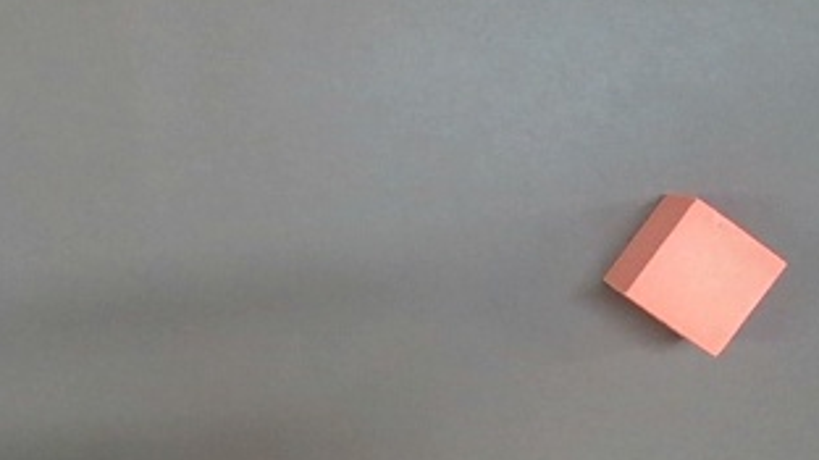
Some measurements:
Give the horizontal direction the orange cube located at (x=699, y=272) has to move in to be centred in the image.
Left.
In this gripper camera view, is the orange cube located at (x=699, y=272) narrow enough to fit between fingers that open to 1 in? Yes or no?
No.
